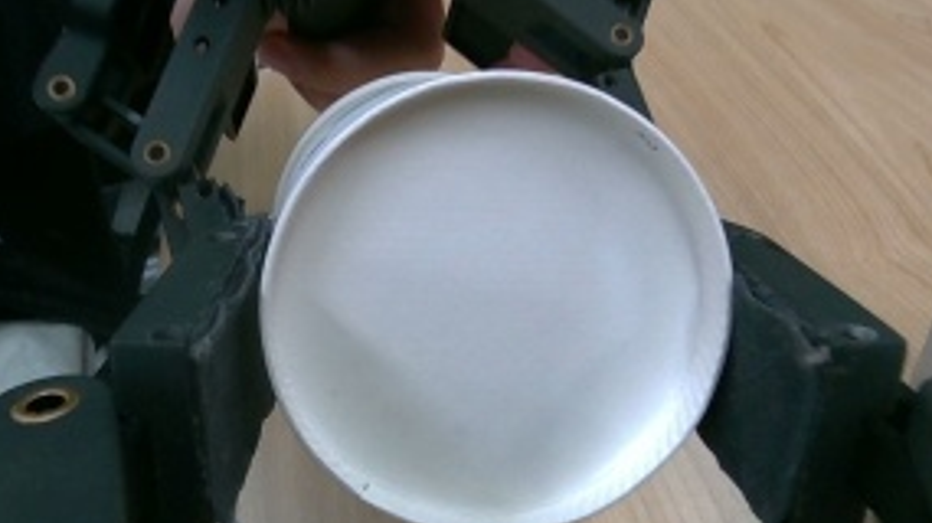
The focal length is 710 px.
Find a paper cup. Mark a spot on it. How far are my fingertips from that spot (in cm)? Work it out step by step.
Where the fingertips would meet: pixel (470, 269), depth ≈ 11.2 cm
Paper cup: pixel (498, 276), depth ≈ 8.3 cm
Ahead = object depth − fingertip depth = 8.3 − 11.2 = -2.9 cm
Right of the fingertips ≈ 0.1 cm
Down from the fingertips ≈ -0.1 cm
Total distance = √(ahead² + right² + down²) = √((-2.9)² + 0.1² + (-0.1)²) = 2.9 cm
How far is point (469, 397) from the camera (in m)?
0.084
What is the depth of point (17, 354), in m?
0.332
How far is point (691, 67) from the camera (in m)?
0.375
